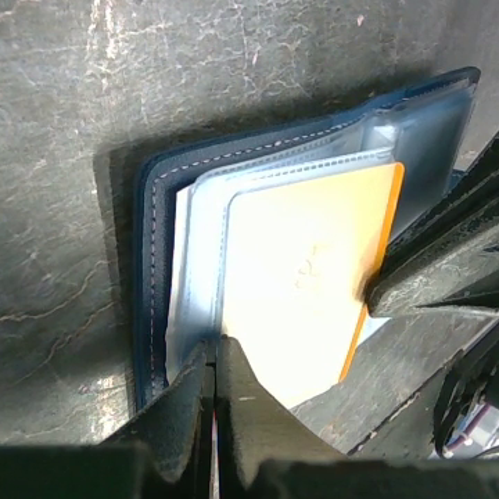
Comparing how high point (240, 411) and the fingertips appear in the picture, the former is lower.
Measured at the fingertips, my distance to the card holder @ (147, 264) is 1.6 inches.
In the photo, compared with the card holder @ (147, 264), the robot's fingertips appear lower.
